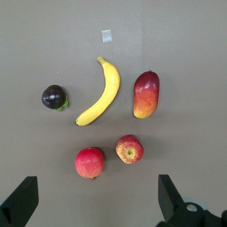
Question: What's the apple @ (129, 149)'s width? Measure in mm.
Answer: 64 mm

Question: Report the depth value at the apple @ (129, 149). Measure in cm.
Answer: 51.0 cm

